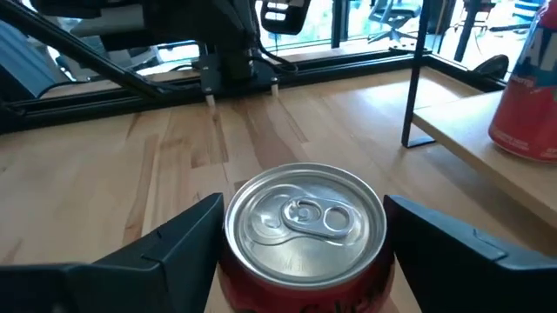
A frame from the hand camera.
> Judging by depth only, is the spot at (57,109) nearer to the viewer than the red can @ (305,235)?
Nope.
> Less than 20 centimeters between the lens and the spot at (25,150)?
Nope.
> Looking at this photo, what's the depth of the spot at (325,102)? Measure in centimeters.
Its depth is about 44.4 centimeters.
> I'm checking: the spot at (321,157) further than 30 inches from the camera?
Nope.
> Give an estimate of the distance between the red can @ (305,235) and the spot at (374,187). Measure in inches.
Estimated: 8.2 inches.
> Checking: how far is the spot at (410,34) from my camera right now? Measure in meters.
Maybe 3.253 meters.
